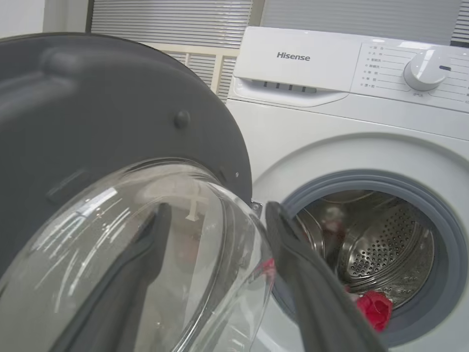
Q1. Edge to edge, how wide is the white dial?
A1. About 6.9 centimetres.

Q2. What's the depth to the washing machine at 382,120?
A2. About 36.9 centimetres.

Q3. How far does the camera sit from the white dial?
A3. About 32.9 centimetres.

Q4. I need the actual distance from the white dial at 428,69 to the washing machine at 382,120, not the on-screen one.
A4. About 8.9 centimetres.

